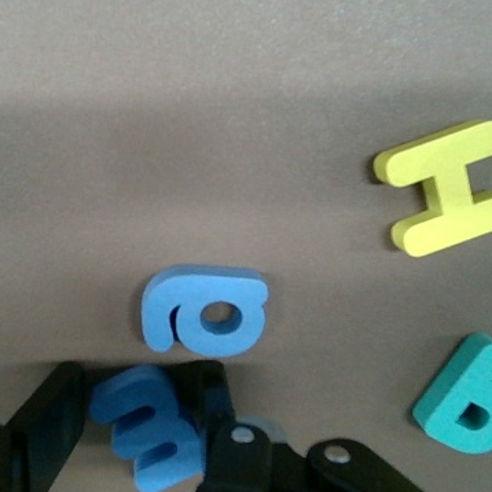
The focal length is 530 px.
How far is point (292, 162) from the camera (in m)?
0.139
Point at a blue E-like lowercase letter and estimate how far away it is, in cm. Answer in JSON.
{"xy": [157, 429], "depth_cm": 14.8}
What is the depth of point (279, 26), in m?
0.131
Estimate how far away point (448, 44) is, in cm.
13.4
